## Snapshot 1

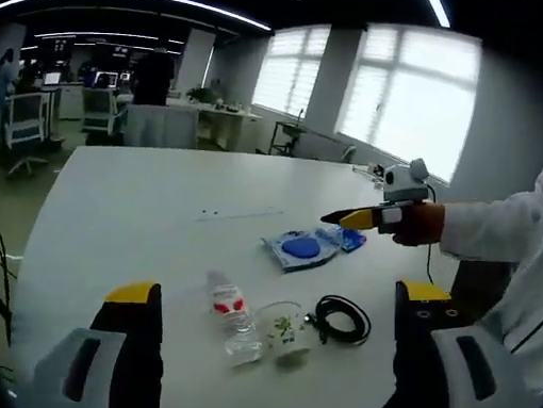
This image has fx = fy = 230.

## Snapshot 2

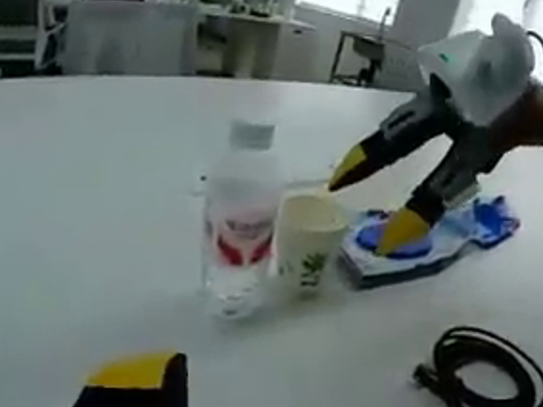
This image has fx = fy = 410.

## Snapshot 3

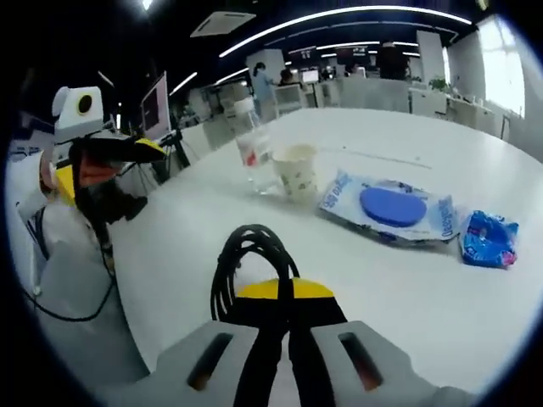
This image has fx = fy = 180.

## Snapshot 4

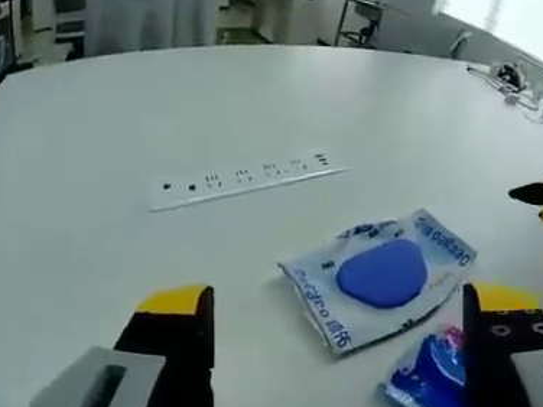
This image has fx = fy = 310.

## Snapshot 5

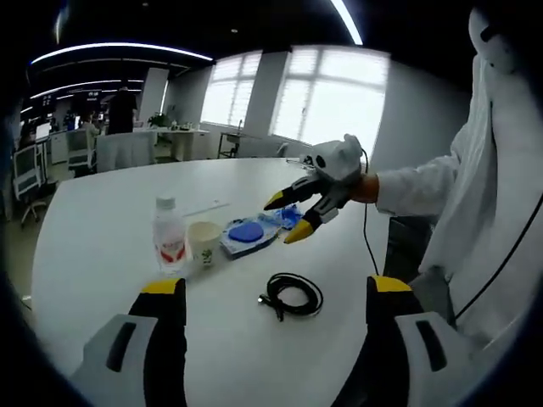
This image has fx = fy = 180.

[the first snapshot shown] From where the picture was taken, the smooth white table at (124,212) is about 48.2 cm away.
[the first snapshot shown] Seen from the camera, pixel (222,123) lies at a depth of 399.2 cm.
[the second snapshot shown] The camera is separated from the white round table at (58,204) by 46.1 cm.
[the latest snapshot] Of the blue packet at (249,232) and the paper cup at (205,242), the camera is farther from the blue packet.
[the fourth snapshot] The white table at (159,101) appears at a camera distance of 53.5 cm.
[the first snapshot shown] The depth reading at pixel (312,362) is 28.7 cm.
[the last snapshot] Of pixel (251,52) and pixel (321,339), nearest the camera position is pixel (321,339).
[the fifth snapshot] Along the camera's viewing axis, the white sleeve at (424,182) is 23.8 cm out.
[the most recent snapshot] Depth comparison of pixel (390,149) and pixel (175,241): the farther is pixel (390,149).
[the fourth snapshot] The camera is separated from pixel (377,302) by 27.5 cm.
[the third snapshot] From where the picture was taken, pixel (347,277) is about 17.7 cm away.
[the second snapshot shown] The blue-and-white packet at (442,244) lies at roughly 49.7 cm from the camera.
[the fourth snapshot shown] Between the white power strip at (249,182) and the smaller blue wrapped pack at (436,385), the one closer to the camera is the smaller blue wrapped pack.
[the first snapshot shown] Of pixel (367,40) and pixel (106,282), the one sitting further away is pixel (367,40).
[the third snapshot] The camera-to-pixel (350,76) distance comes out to 212.6 cm.
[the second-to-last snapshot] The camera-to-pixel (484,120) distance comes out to 67.5 cm.
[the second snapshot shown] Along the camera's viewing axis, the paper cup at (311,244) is 36.1 cm out.
